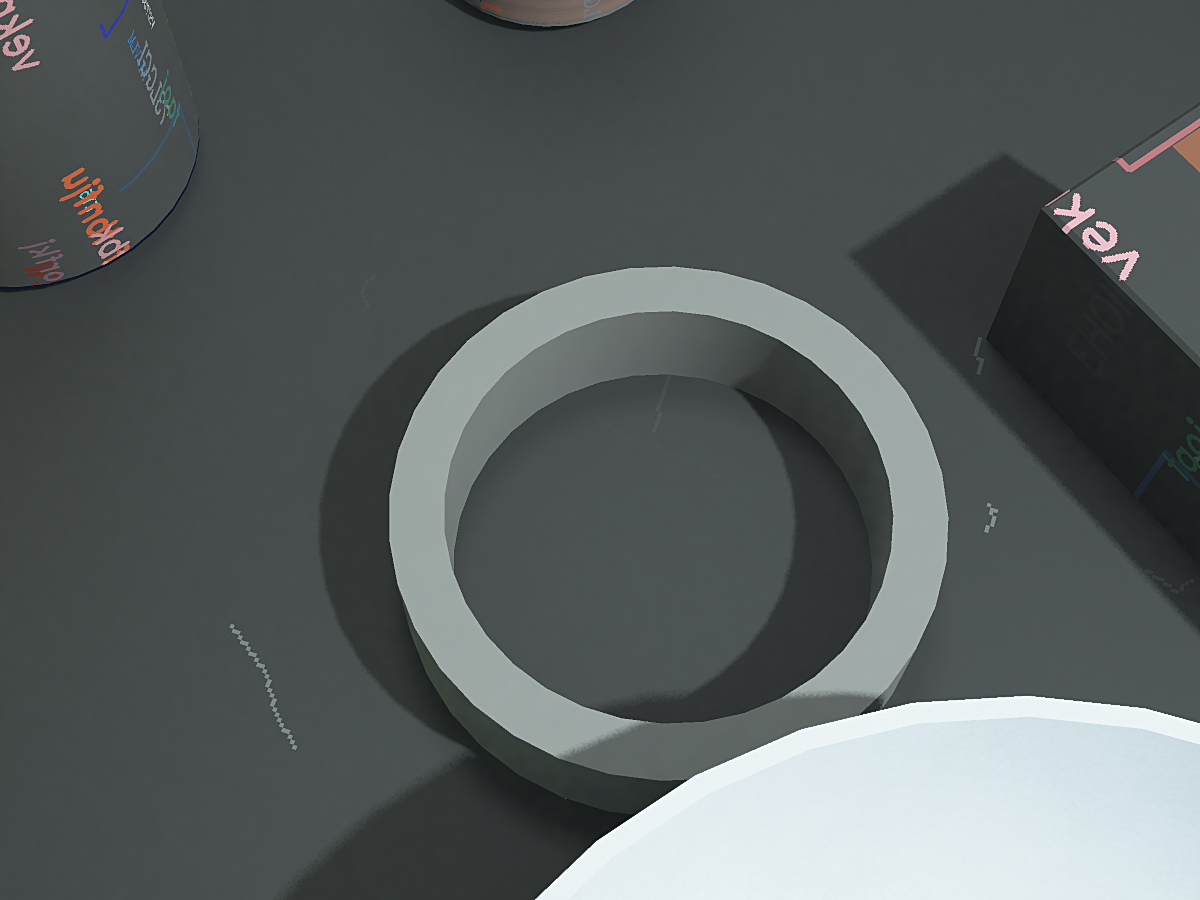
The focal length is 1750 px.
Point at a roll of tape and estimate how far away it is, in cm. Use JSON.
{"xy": [677, 341], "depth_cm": 32.2}
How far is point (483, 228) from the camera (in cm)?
34.8
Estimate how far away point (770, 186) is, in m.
0.352
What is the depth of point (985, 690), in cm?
30.7
